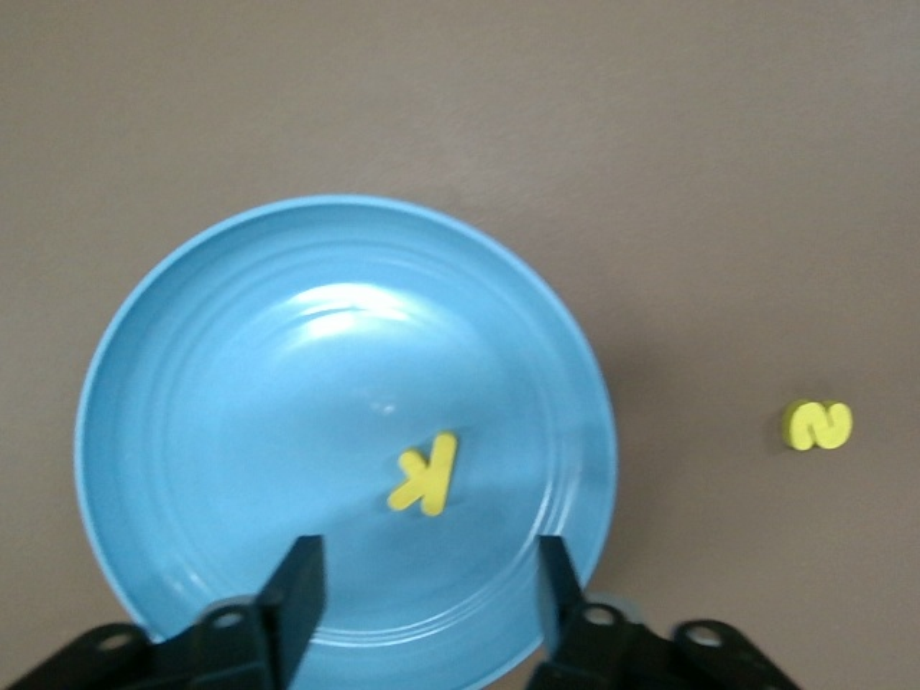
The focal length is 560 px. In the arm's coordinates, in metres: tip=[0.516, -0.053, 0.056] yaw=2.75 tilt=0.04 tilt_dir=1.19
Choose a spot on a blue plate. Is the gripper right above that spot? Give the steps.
Blue plate: pixel (321, 334)
Going straight down, the gripper lands at: (438, 492)
Gap right in the image ≈ -0.044 m
Gap up in the image ≈ 0.062 m
Image right, in the arm's axes = (cos(yaw), sin(yaw)) = (cos(2.75), sin(2.75)) = (-0.924, 0.382)
Image up, in the arm's axes = (-sin(yaw), cos(yaw)) = (-0.382, -0.924)
Move = gap right × image right + gap up × image up = -0.044 × (-0.924, 0.382) + 0.062 × (-0.382, -0.924) = (0.017, -0.074) m
New position = tip + move = (0.516, -0.053) + (0.017, -0.074) = (0.533, -0.127) m
Length of the move = √(0.017² + (-0.074)²) = 0.076 m
Lined up (within 0.02 m)? 0.076 ≥ 0.02, so no
